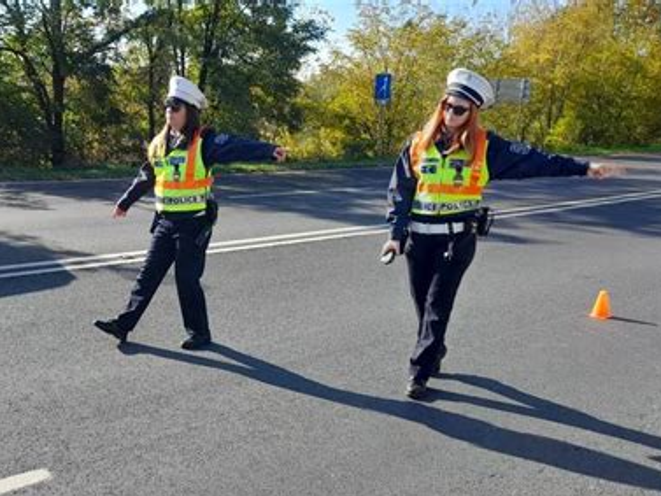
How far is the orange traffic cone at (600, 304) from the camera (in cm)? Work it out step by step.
Edge pixels: (601, 290), (601, 319)
Physical size ≈ 25.2 cm
Apparent size = 319 - 290 = 29 px
Focal length ≈ 700 px
Distance from the camera = focal length * physical size / apparent size = 700 * 25.2 / 29 = 608.3 cm
